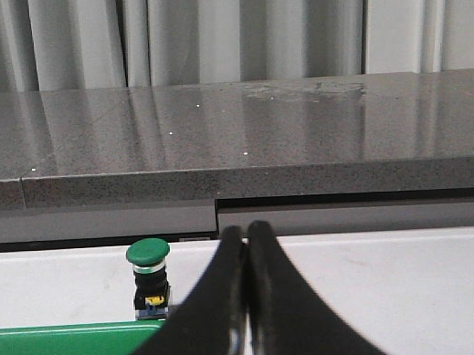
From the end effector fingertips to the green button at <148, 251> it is 0.306 m.
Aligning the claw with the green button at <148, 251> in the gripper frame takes 0.088 m left and 0.167 m down.
